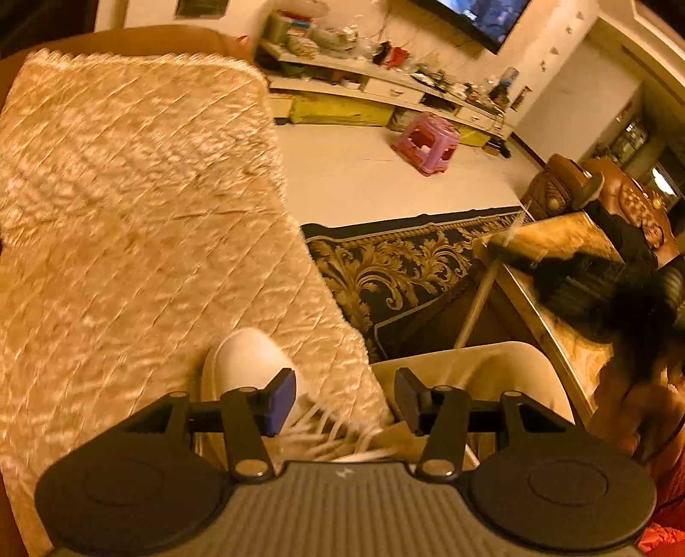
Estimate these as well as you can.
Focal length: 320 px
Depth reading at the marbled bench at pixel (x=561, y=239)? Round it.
about 78cm
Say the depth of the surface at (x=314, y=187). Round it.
about 123cm
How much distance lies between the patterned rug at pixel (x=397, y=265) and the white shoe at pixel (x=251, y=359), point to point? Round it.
about 91cm
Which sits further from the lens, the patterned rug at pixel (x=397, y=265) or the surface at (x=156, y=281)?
the patterned rug at pixel (x=397, y=265)
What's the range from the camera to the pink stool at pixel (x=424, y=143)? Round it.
about 161cm
